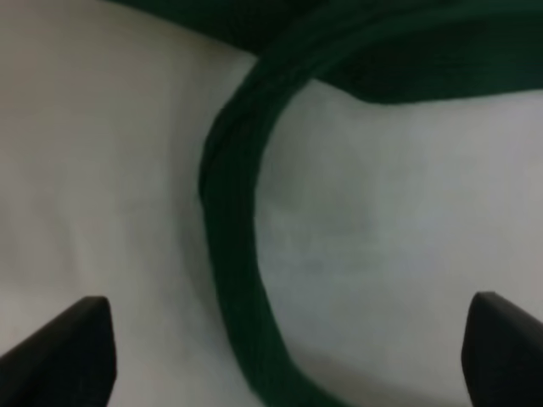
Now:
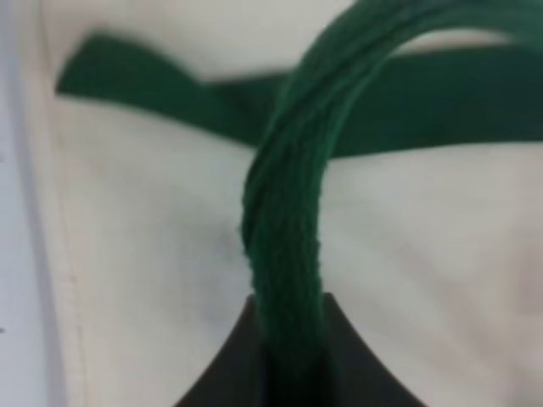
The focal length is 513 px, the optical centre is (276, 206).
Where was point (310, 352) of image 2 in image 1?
on the gripper
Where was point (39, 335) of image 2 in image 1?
out of view
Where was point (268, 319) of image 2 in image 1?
on the gripper
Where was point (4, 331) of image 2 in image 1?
out of view
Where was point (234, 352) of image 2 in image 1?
on the gripper
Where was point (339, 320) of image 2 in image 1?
on the gripper
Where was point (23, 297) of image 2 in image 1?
out of view
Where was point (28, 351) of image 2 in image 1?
out of view
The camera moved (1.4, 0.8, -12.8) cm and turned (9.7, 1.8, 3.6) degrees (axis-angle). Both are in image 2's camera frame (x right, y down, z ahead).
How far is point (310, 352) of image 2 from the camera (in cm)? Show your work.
Match in image 1: it moves with the camera, so can't triangulate
Depth ≈ 10.2 cm
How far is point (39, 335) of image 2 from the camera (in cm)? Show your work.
Match in image 1: out of view, so can't triangulate
Depth ≈ 28.3 cm
